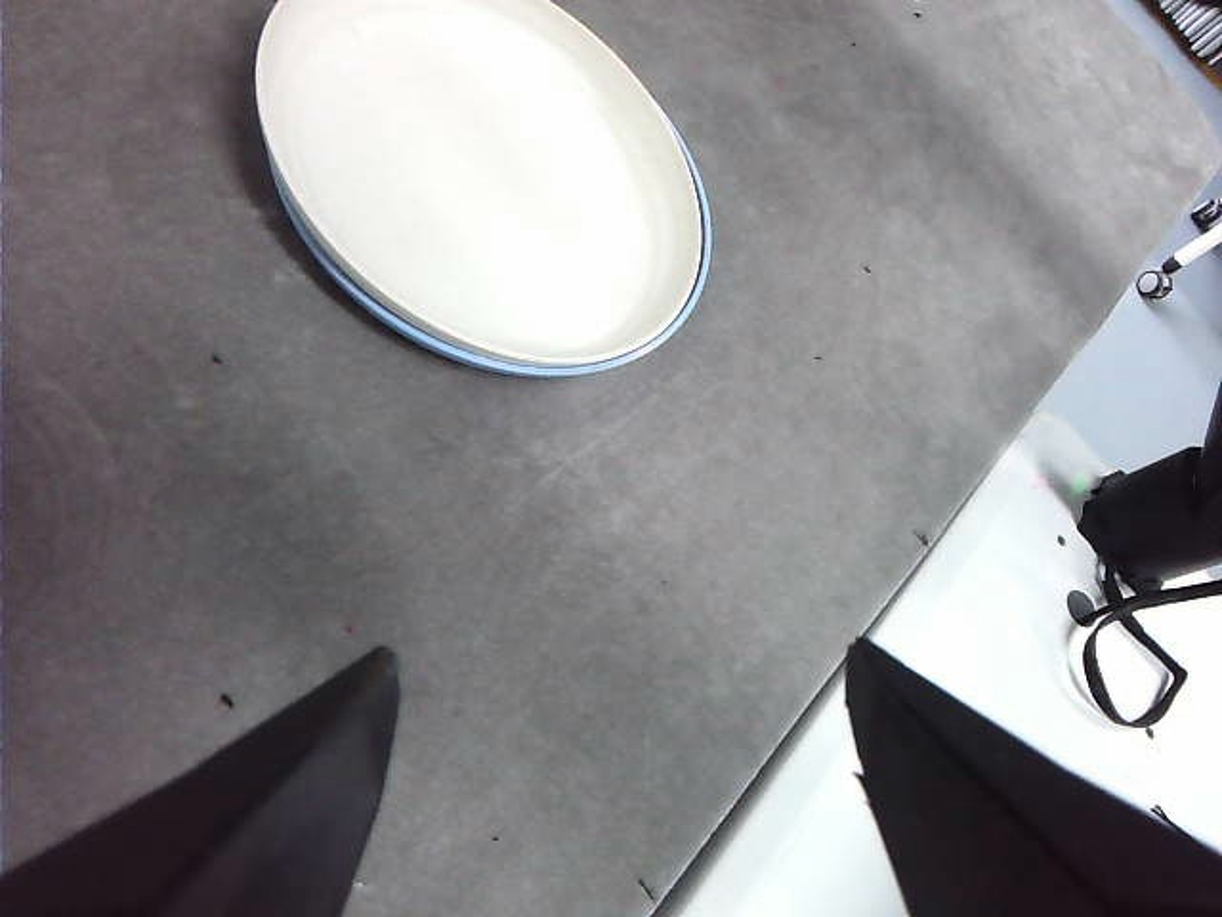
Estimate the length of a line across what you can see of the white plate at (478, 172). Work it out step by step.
Actual span ≈ 20.0 cm
Opposite edges: (275, 189), (703, 189)
Span in the image = 703 − 275 = 428 px
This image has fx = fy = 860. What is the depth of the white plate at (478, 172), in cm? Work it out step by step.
Depth = focal length × actual span ÷ span in the image = 860 × 20.0 ÷ 428 = 40.2 cm
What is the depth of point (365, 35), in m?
0.39
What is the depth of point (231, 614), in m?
0.29
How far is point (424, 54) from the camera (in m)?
0.41
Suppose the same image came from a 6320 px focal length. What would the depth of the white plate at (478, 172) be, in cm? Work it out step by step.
Depth = focal length × actual span ÷ span in the image = 6320 × 20.0 ÷ 428 = 295.3 cm
